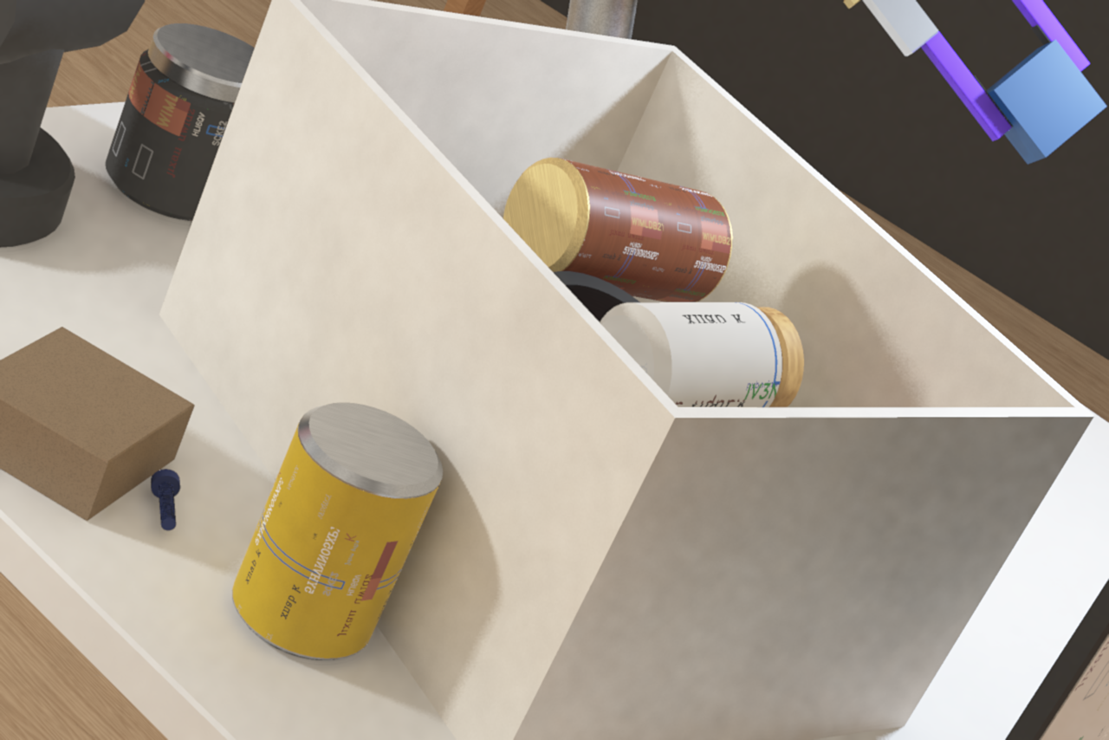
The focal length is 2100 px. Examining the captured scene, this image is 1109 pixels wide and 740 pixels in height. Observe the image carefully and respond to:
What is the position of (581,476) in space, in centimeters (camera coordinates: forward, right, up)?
(95.7, 1.2, -4.8)

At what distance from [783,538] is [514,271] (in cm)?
18.3

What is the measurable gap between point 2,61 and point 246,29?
262.4 cm

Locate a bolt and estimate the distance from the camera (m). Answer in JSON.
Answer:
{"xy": [165, 495], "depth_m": 1.085}

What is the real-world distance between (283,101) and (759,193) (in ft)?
1.00

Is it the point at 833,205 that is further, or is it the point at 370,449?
the point at 833,205

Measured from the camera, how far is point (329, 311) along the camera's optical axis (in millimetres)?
1118

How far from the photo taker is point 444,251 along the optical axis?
3.413 ft

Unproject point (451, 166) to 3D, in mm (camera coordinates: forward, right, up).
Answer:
(1046, -51, 101)

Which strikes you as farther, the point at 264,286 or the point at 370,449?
the point at 264,286

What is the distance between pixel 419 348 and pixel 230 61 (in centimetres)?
38.1

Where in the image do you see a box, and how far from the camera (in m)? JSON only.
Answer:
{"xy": [84, 423], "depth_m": 1.062}

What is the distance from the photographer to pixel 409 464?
1.01 m

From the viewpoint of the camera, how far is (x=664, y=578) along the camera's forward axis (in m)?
0.98

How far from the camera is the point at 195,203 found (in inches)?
53.64

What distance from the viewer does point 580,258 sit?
3.641ft

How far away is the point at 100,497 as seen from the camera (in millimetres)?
1057

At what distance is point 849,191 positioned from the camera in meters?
4.29

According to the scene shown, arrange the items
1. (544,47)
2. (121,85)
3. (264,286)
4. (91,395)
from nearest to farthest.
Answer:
1. (91,395)
2. (264,286)
3. (544,47)
4. (121,85)
